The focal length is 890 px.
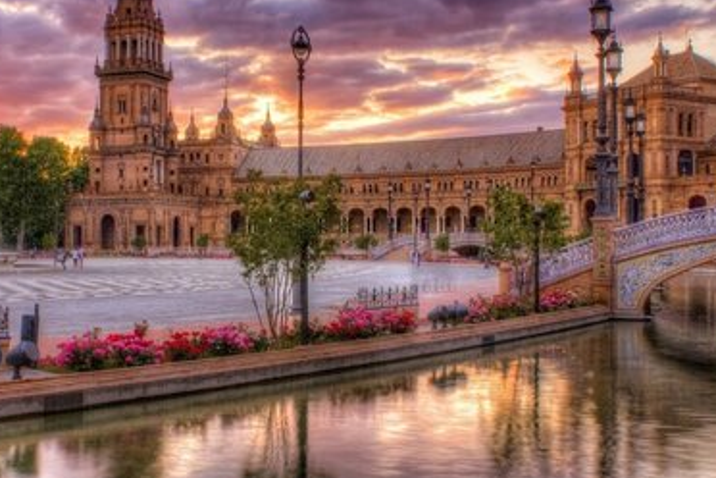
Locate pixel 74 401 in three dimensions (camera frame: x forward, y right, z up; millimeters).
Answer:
(13410, -4360, -2507)

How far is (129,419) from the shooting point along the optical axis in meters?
13.3

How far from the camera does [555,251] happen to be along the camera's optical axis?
35885mm

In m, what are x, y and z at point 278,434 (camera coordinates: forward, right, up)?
(12.83, -1.16, -2.81)

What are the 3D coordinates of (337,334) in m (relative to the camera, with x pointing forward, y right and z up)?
(20.02, -0.47, -2.13)

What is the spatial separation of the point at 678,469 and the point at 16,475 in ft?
26.2

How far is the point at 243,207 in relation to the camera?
19677 millimetres

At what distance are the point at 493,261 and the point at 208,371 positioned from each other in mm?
19980

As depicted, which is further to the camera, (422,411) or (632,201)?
(632,201)

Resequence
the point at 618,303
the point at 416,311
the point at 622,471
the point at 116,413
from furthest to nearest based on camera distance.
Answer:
the point at 618,303, the point at 416,311, the point at 116,413, the point at 622,471

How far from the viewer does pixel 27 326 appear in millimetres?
15115

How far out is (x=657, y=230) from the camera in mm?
30334

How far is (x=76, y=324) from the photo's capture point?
22836mm

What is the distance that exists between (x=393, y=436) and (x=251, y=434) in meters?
2.03

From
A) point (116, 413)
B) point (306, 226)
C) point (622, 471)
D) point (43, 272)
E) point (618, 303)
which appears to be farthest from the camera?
point (43, 272)

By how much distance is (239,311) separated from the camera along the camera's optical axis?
2784 centimetres

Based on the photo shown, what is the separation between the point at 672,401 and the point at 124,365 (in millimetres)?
9481

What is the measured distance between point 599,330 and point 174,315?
41.7ft

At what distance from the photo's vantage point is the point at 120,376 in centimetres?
1444

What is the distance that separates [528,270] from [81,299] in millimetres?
15894

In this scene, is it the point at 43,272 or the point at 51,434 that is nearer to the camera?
the point at 51,434

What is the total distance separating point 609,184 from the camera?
30347mm
